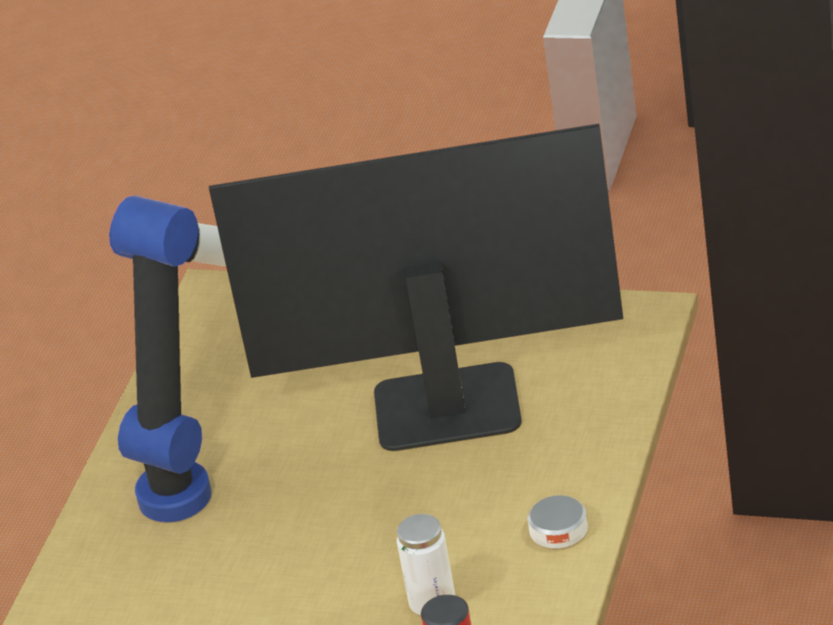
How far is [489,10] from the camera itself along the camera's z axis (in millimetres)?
7229

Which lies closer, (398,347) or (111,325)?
(398,347)

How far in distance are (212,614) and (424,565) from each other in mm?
342

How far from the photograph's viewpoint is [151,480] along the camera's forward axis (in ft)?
14.377

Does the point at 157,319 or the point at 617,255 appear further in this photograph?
the point at 617,255

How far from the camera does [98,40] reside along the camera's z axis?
7.377 metres

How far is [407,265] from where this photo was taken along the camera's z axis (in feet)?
14.252

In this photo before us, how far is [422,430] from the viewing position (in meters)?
4.467

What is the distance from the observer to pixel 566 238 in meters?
4.337

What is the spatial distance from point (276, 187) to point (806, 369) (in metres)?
1.474

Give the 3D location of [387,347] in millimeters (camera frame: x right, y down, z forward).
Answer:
(-44, 52, 4432)

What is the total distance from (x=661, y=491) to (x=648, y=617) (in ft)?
1.161

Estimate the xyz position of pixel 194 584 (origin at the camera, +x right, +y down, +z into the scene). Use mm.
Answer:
(-323, 397, 4275)

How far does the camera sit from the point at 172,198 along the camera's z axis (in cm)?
676.5

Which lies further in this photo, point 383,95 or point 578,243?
point 383,95

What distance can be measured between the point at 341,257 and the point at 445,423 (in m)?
0.328

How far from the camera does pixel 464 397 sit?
4515 mm
